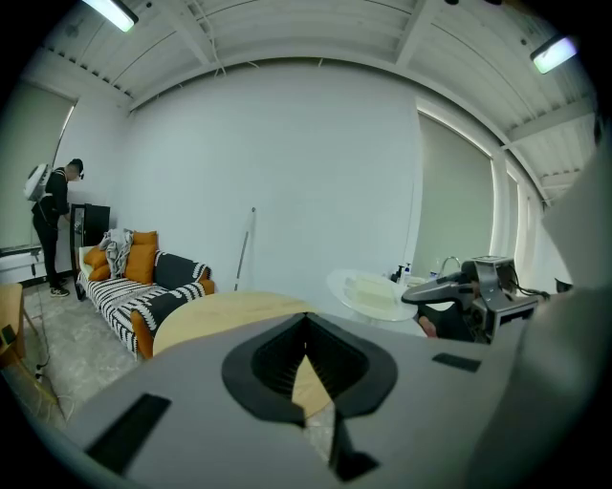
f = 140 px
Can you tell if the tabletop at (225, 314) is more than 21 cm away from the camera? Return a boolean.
True
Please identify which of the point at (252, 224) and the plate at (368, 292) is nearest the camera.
The plate at (368, 292)
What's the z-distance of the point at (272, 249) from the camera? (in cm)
100.4 cm
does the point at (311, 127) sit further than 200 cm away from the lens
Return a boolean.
False
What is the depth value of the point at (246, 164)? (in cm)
95.7 cm
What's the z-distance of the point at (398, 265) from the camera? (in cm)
90.8 cm
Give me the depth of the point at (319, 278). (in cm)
100.5 cm
